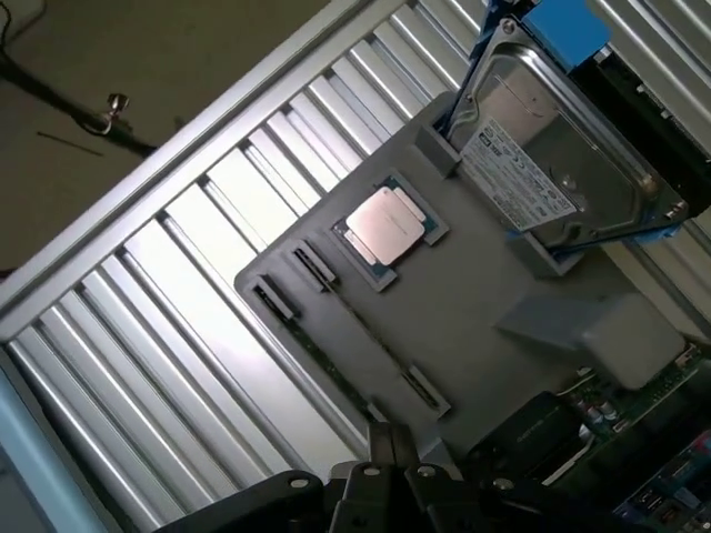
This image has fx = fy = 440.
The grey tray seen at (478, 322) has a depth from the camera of 29.9 centimeters.
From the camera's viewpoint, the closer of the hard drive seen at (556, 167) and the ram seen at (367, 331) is the hard drive.
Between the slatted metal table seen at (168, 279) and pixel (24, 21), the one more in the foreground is the slatted metal table seen at (168, 279).
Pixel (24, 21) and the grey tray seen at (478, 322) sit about 152.3 centimeters from each other.
